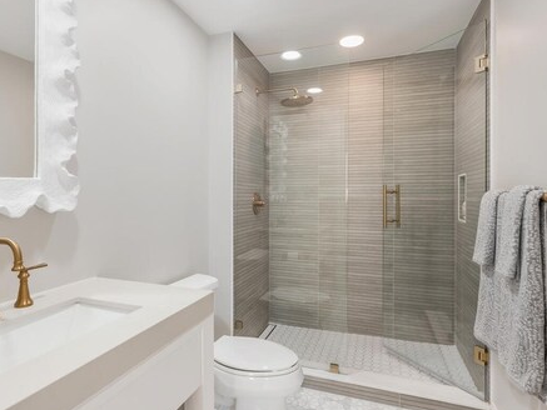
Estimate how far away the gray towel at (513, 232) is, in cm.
116.9
